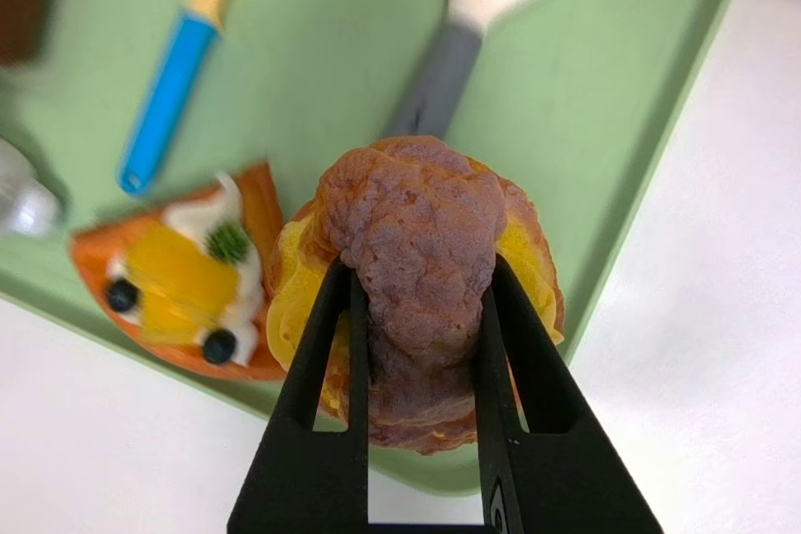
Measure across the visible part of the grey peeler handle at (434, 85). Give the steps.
Physical size: about 2.0 cm
Edge pixels: (416, 75), (459, 99)
Apparent size = sqrt((459 - 416)^2 + (99 - 75)^2) = 49 px
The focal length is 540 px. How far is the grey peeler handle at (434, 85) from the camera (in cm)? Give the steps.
Distance from the camera = focal length * physical size / apparent size = 540 * 2.0 / 49 = 22.0 cm
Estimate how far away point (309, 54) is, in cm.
22.6
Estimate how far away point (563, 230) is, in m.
0.213
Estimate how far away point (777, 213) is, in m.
0.203
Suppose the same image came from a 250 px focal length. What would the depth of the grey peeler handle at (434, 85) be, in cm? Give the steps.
Distance from the camera = focal length * physical size / apparent size = 250 * 2.0 / 49 = 10.2 cm
